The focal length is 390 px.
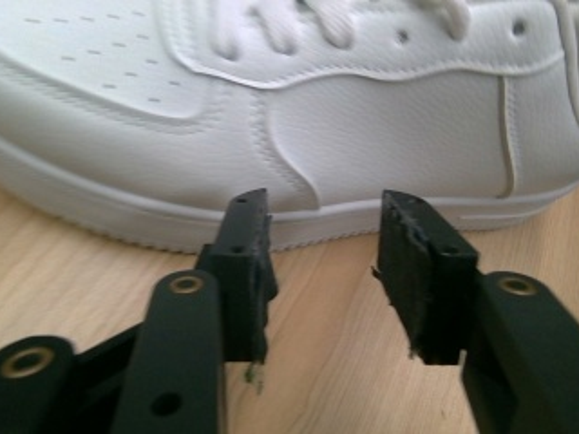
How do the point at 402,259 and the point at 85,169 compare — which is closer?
the point at 402,259

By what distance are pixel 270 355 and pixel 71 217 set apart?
87 mm

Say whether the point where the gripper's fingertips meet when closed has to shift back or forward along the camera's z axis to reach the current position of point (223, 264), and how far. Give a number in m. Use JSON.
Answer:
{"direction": "back", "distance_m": 0.035}

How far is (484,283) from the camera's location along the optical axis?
7.4 centimetres

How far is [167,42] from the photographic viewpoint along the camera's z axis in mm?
107

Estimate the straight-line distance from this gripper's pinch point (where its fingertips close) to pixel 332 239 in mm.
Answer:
62

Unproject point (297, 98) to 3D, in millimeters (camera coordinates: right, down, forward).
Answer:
(2, -35, 117)

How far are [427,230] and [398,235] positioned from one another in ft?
0.035

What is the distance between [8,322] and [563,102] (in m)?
0.195

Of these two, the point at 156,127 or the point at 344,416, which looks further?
the point at 344,416

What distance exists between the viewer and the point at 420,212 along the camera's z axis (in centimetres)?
9.5

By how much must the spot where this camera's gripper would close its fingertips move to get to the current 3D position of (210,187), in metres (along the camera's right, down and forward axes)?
(-0.034, -0.012, 0.014)

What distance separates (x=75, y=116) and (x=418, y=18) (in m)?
0.100

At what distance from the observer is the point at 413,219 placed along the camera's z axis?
0.302 ft

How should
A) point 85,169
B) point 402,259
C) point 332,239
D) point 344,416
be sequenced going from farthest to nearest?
point 332,239, point 344,416, point 85,169, point 402,259

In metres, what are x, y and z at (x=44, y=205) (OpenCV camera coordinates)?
(-0.086, -0.004, 0.135)

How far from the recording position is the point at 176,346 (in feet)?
0.191

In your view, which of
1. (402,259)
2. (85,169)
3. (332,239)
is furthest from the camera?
(332,239)

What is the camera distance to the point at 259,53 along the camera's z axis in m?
0.110

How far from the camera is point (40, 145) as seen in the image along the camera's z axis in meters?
0.113

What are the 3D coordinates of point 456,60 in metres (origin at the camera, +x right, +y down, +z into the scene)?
(0.050, -0.046, 0.116)

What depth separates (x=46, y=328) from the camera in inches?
4.98

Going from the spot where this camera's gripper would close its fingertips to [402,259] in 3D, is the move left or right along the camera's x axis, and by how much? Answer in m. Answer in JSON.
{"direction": "right", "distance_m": 0.018}

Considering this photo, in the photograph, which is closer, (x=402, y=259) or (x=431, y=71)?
(x=402, y=259)

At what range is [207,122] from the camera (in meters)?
0.115

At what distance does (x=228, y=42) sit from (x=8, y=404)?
94 millimetres

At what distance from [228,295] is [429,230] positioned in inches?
1.78
